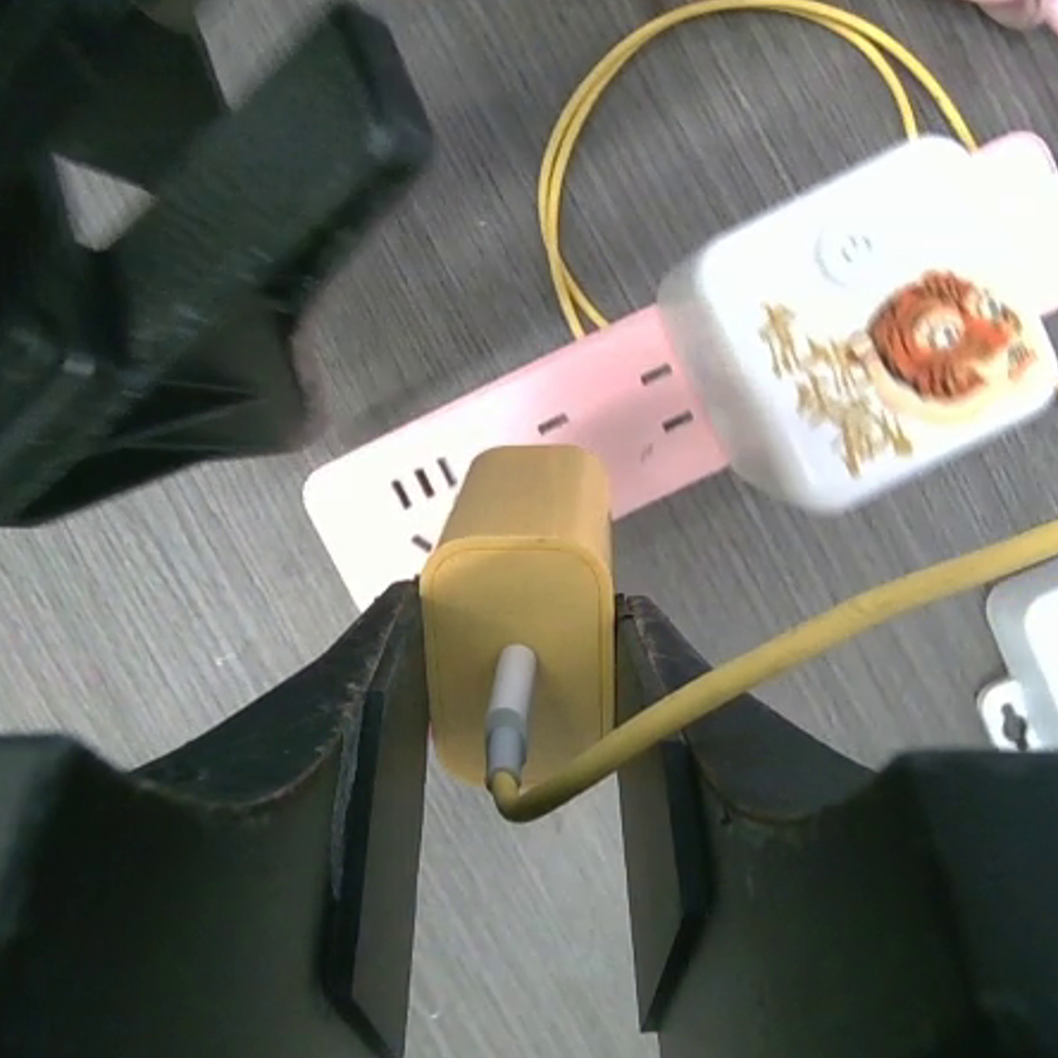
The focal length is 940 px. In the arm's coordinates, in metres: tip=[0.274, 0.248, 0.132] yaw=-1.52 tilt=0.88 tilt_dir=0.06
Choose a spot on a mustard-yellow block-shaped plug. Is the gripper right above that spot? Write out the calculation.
Mustard-yellow block-shaped plug: at (518, 561)
Spot straight below the gripper: (527, 611)
Gap right in the picture ≈ -0.001 m
Gap up in the picture ≈ 0.009 m
Picture right, in the arm's axes = (cos(yaw), sin(yaw)) = (cos(-1.52), sin(-1.52)) = (0.051, -0.999)
Picture up, in the arm's axes = (-sin(yaw), cos(yaw)) = (0.999, 0.051)
Move = gap right * picture right + gap up * picture up = -0.001 * (0.051, -0.999) + 0.009 * (0.999, 0.051) = (0.009, 0.001) m
New position = tip + move = (0.274, 0.248) + (0.009, 0.001) = (0.283, 0.249) m
Distance to move = sqrt(0.009^2 + 0.001^2) = 0.009 m
Lined up (within 0.02 m)? 0.009 < 0.02, so yes
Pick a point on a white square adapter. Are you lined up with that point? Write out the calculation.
White square adapter: at (875, 322)
Spot straight below the gripper: (527, 611)
Gap right in the picture ≈ 0.063 m
Gap up in the picture ≈ 0.051 m
Picture right, in the arm's axes = (cos(yaw), sin(yaw)) = (cos(-1.52), sin(-1.52)) = (0.051, -0.999)
Picture up, in the arm's axes = (-sin(yaw), cos(yaw)) = (0.999, 0.051)
Move = gap right * picture right + gap up * picture up = 0.063 * (0.051, -0.999) + 0.051 * (0.999, 0.051) = (0.054, -0.060) m
New position = tip + move = (0.274, 0.248) + (0.054, -0.060) = (0.328, 0.188) m
Distance to move = sqrt(0.054^2 + (-0.060)^2) = 0.081 m
Lined up (within 0.02 m)? 0.081 >= 0.02, so no
